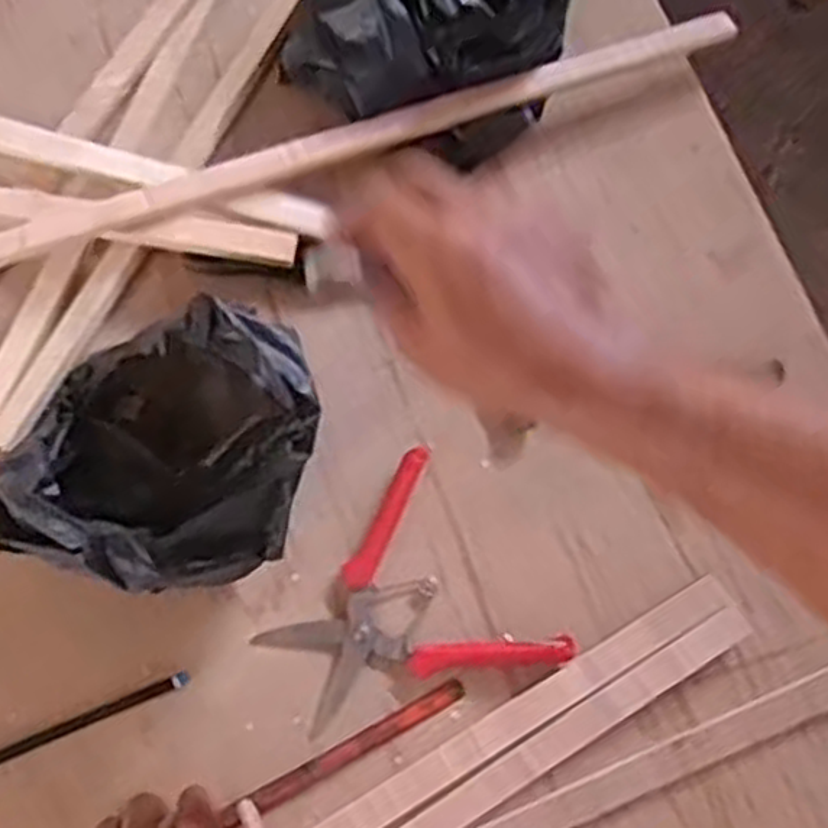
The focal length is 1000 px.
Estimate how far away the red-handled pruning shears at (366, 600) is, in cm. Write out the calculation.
Opposite edges: (251, 639), (576, 651)
Real span parallel to the image plane ≈ 20.4 cm
Apparent span = sqrt((576 - 251)^2 + (651 - 639)^2) = 325 px
Distance = focal length * real span / apparent span = 1000 * 20.4 / 325 = 62.8 cm
